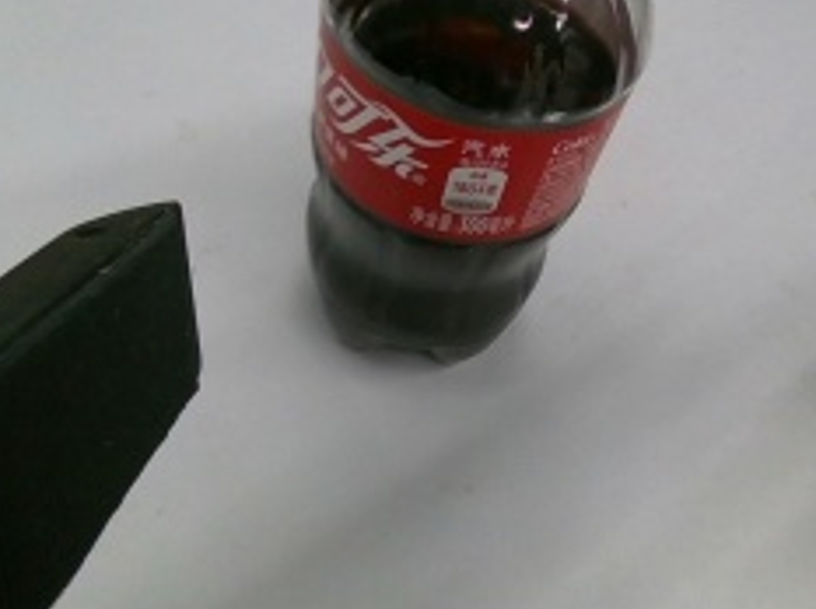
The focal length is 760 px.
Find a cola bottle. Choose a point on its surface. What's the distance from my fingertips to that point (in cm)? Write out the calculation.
Where the fingertips would meet: at (569, 238), depth ~ 11.2 cm
Cola bottle: at (467, 110), depth ~ 12.5 cm
Ahead = object depth - fingertip depth = 12.5 - 11.2 = 1.3 cm
Right of the fingertips ~ -1.5 cm
Down from the fingertips ~ -2.1 cm
Total distance = sqrt(ahead**2 + right**2 + down**2) = sqrt(1.3**2 + (-1.5)**2 + (-2.1)**2) = 2.9 cm
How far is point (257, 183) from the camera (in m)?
0.228
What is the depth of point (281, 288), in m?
0.209
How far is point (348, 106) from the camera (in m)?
0.136
